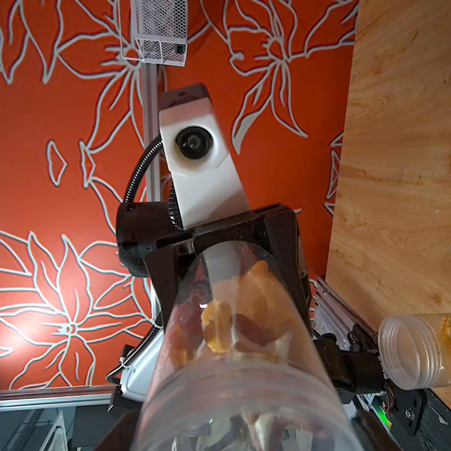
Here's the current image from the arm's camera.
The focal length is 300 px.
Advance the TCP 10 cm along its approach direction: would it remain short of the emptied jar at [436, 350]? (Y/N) Y
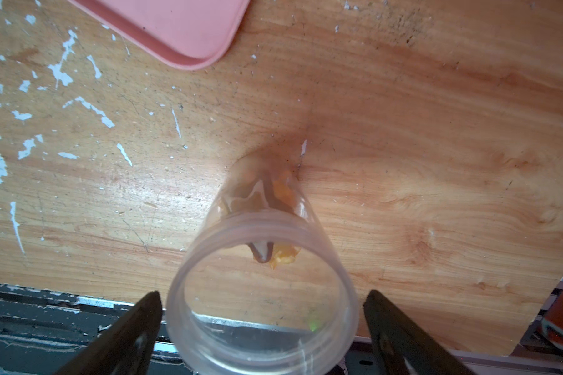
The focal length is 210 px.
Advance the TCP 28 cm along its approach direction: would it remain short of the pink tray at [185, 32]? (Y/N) N
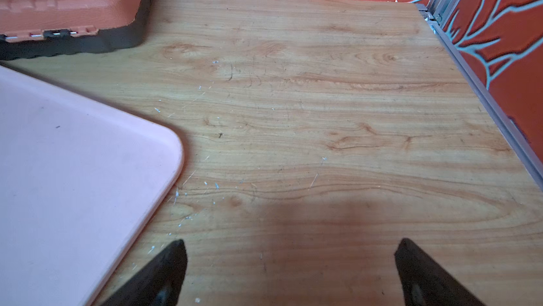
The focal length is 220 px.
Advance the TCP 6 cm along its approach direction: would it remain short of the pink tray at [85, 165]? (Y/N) Y
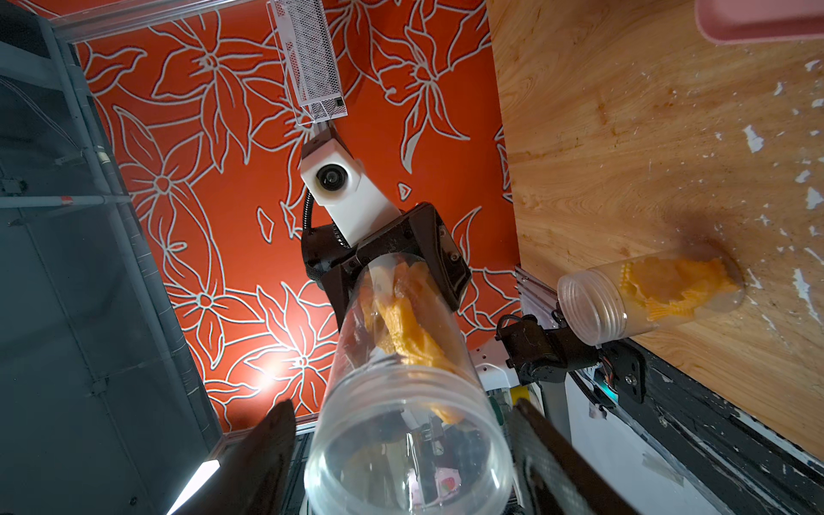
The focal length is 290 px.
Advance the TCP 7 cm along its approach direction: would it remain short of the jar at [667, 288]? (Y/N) Y
